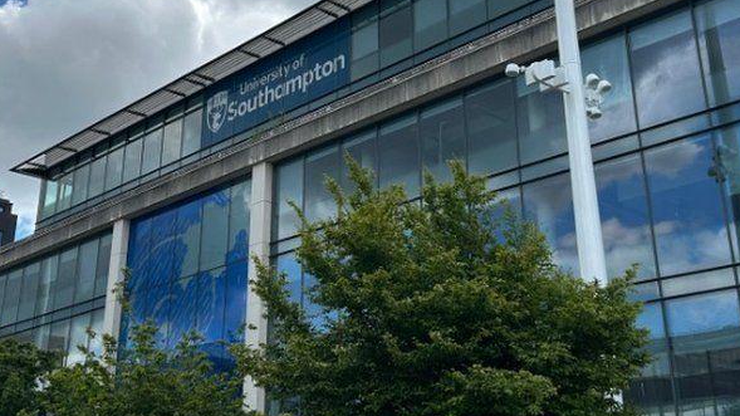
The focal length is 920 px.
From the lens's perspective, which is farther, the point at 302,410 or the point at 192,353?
the point at 192,353

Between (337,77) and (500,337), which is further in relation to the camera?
(337,77)

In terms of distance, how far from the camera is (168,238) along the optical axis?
28855 mm

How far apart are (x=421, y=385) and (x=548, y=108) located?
30.1 ft

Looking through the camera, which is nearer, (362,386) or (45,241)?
(362,386)

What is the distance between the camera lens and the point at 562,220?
63.2 feet

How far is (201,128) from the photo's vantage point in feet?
102

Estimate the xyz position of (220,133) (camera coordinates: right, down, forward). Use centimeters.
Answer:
(-490, -243, 3014)

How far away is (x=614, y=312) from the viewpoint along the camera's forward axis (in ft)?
42.2

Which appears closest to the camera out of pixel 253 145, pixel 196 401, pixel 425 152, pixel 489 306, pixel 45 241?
pixel 489 306

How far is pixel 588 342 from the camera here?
1325 centimetres

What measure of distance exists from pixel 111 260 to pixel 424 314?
19736 mm

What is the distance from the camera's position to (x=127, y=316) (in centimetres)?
2864

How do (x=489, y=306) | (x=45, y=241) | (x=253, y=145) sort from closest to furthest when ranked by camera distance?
(x=489, y=306), (x=253, y=145), (x=45, y=241)

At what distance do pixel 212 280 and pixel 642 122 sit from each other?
13.2m

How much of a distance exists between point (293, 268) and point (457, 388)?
12.5 meters

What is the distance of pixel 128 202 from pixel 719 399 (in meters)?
20.2

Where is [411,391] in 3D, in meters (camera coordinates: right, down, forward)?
(0.58, 2.57, 12.94)

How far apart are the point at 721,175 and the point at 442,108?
7319mm

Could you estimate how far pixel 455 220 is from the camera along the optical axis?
14498mm

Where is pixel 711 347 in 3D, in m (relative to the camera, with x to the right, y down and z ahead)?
(6.04, 2.47, 16.54)

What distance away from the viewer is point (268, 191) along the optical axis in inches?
1027

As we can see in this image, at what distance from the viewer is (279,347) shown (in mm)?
15557
